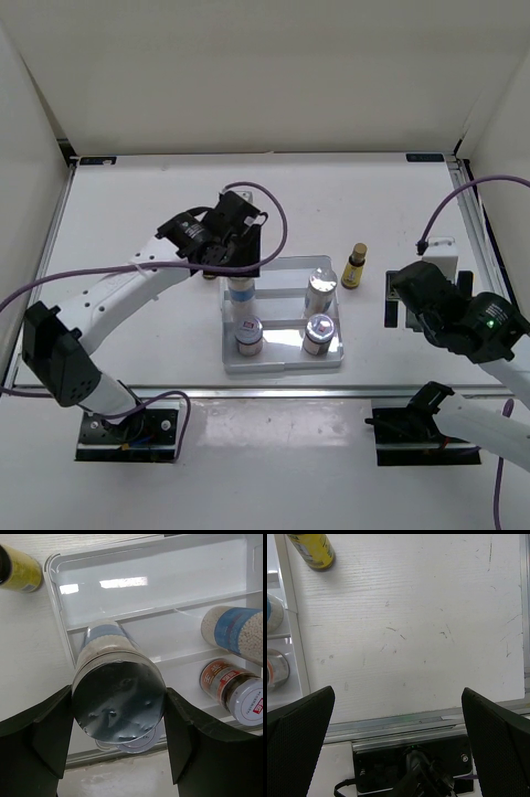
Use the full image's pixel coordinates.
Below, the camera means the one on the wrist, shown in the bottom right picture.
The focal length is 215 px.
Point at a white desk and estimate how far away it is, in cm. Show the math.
Pixel: (412, 632)
Edge pixels: (300, 632), (520, 606)
Apparent span = √((520 − 300)² + (632 − 606)²) = 222 px
Physical span ≈ 36.5 cm
Depth = focal length × physical span / apparent span = 215 × 36.5 / 222 = 35.3 cm
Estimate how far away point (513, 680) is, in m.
0.381
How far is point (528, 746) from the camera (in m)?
0.068
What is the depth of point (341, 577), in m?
0.321
